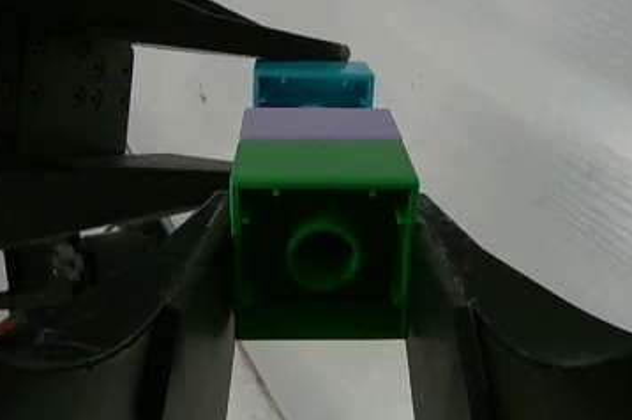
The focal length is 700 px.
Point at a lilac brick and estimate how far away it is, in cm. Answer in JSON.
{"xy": [265, 124], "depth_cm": 14.2}
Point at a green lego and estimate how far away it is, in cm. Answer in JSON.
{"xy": [323, 209], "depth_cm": 12.1}
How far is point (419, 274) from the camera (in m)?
0.12
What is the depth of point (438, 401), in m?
0.10
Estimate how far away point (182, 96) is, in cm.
58.0
